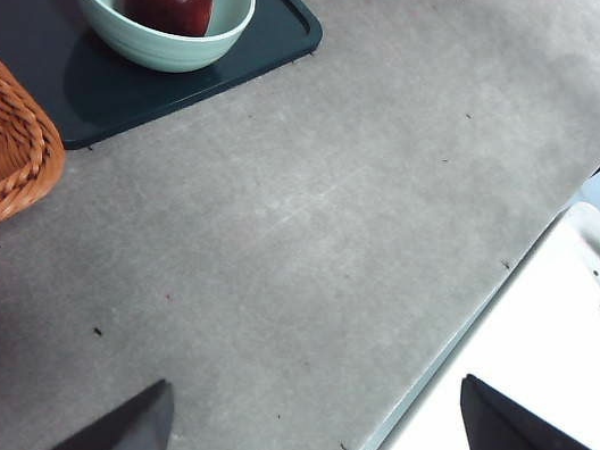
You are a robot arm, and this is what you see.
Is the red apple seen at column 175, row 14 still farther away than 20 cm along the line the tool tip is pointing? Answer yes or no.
yes

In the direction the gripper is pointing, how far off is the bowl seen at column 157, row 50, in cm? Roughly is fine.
approx. 25 cm

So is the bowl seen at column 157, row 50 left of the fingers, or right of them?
left

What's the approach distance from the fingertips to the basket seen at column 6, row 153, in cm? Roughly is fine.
approx. 16 cm

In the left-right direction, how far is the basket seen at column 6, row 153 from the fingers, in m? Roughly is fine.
0.16 m left

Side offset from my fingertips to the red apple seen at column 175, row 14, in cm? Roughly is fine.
10 cm left

